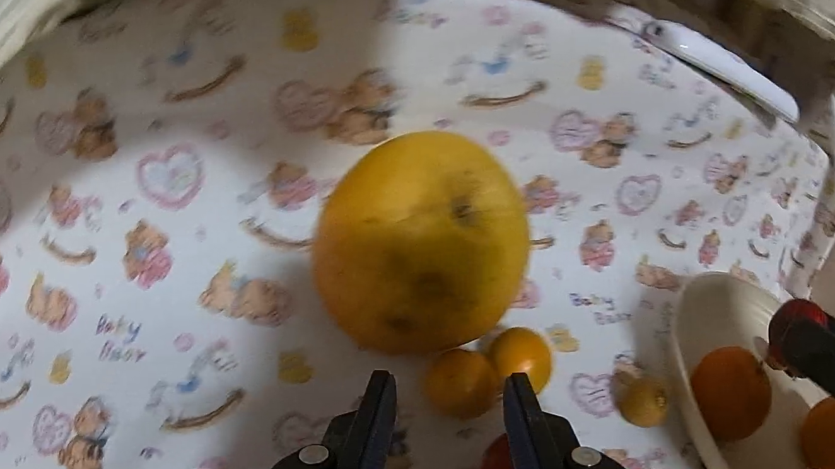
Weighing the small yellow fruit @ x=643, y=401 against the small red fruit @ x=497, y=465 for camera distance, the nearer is the small red fruit.
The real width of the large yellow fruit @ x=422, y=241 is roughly 3.2 in.
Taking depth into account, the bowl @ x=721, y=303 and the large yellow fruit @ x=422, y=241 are 8.9 in apart.
